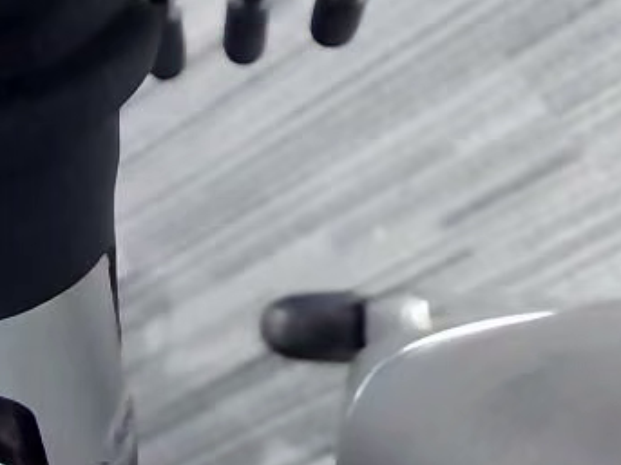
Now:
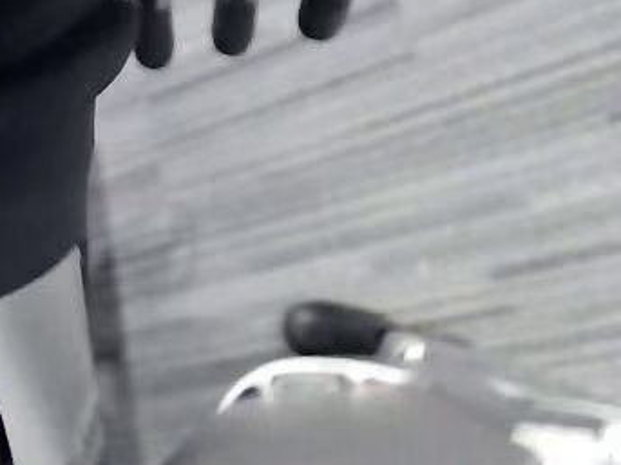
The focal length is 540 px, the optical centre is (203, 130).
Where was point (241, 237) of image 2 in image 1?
[200, 251]
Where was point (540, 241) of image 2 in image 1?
[477, 181]
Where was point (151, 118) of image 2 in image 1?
hidden
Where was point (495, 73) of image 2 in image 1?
[397, 37]
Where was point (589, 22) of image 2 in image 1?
out of view
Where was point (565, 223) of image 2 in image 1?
[494, 159]
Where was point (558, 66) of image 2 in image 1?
[451, 18]
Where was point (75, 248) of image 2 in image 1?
on the gripper
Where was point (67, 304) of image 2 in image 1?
on the gripper
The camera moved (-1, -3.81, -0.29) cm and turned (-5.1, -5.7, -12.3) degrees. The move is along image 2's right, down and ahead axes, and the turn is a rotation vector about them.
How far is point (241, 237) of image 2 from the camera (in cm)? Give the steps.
Match in image 1: (200, 251)
Lens distortion: small
Corrected for the turn = (200, 251) rotated by (5.1, 5.7, 12.3) degrees = (233, 204)
Parallax in y = 204 - 237 = -33 px
Pixels from centre = 204 - 130 = 74 px
Depth = (focal length · move down - pixels from centre · move ahead) / parallax = (540 · (-3.81) - 74 · (-0.29)) / (-33) = (-2057.4 - (-21.46)) / (-33) = -2035.94 / (-33) = 61.7 cm
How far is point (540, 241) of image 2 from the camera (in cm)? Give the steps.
Match in image 1: (477, 181)
Lens distortion: small
Corrected for the turn = (477, 181) rotated by (5.1, 5.7, 12.3) degrees = (532, 200)
Parallax in y = 200 - 241 = -41 px
Pixels from centre = 200 - 130 = 70 px
Depth = (focal length · move down - pixels from centre · move ahead) / parallax = (540 · (-3.81) - 70 · (-0.29)) / (-41) = (-2057.4 - (-20.3)) / (-41) = -2037.1 / (-41) = 49.7 cm
